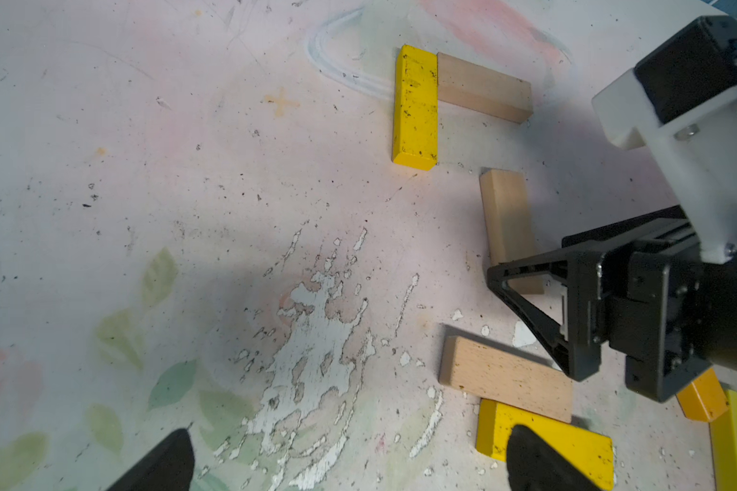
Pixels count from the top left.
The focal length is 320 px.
Q1. Which of these is nearer to the robot's fingertips: the yellow plank seen at <414, 108> or the tan plank seen at <485, 88>?
A1. The yellow plank

